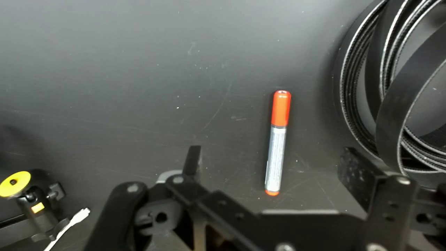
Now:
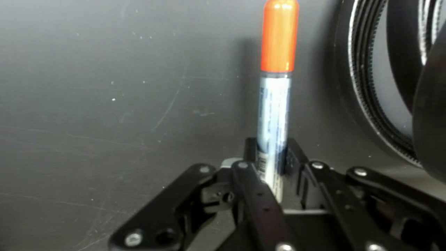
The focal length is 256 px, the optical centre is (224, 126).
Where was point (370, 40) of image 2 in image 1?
[355, 78]
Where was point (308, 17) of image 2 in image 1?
[315, 57]
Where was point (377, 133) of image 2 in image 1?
[356, 139]
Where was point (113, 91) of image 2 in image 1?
[178, 102]
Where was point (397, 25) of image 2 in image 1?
[370, 74]
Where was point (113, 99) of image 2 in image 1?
[177, 108]
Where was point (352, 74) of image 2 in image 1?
[341, 101]
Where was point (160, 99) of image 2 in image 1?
[209, 108]
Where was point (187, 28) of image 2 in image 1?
[232, 62]
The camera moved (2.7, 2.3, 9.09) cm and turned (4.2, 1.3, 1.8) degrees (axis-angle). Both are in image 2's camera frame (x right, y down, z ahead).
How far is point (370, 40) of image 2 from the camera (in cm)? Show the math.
Match in image 1: (355, 78)
Lens distortion: small
Without the rotation = (355, 78) rotated by (-4.2, -1.3, -1.8) degrees = (345, 94)
Parallax in y = 94 − 40 = 54 px
Pixels from centre = 94 − 126 = -32 px
Depth = (focal length × move down − pixels from centre × move ahead) / parallax = (256 × 2.3 − (-32) × 9.09) / 54 = (588.8 − (-290.88)) / 54 = 879.68 / 54 = 16.3 cm
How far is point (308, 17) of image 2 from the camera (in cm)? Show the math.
Match in image 1: (315, 57)
Lens distortion: small
Without the rotation = (315, 57) rotated by (-4.2, -1.3, -1.8) degrees = (305, 75)
Parallax in y = 75 − 17 = 58 px
Pixels from centre = 75 − 126 = -51 px
Depth = (focal length × move down − pixels from centre × move ahead) / parallax = (256 × 2.3 − (-51) × 9.09) / 58 = (588.8 − (-463.59)) / 58 = 1052.39 / 58 = 18.1 cm
